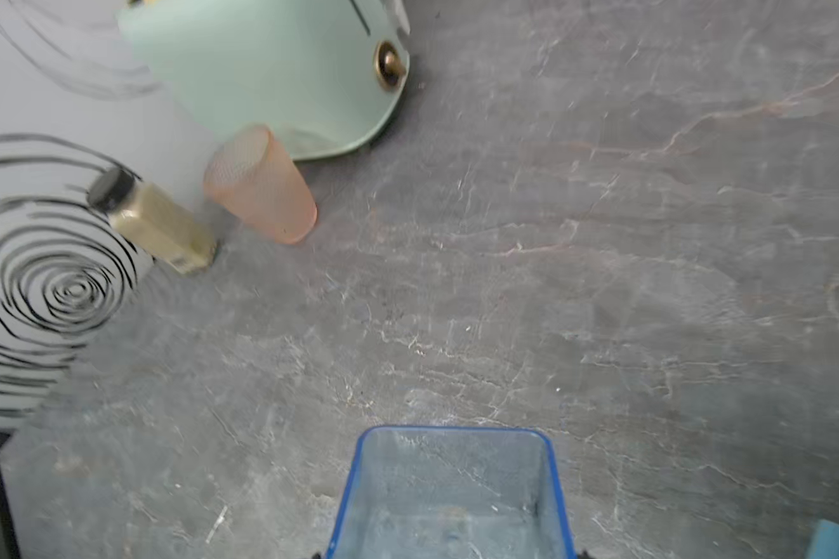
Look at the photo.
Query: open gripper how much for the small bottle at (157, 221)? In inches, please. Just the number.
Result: 2.1
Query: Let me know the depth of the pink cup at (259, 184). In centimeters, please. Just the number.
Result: 35.3
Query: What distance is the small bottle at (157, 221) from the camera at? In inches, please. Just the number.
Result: 16.0
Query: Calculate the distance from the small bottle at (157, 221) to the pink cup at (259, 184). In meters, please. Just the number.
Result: 0.132
